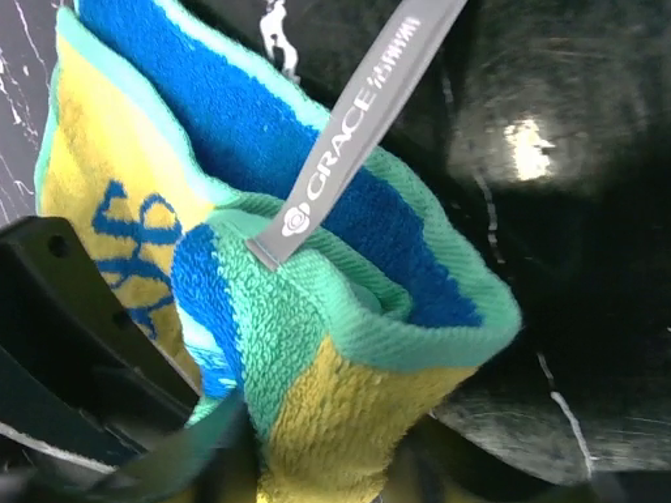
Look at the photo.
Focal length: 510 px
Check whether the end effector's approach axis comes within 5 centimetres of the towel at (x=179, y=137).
No.

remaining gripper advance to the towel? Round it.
5 centimetres.

